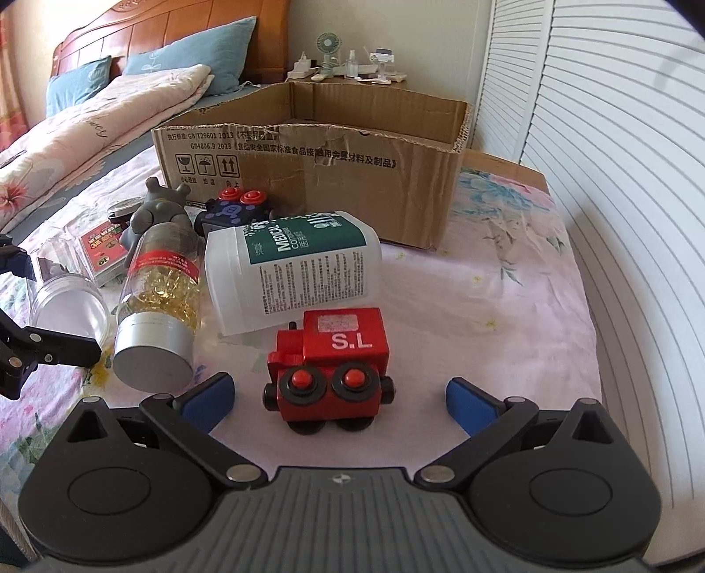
the red toy train located at (331,366) observed depth ... 5.3 in
farther of point (514,408) and the white bottle located at (295,269) ... the white bottle located at (295,269)
the white bottle located at (295,269) distance from the red toy train located at (331,366) ... 1.8 in
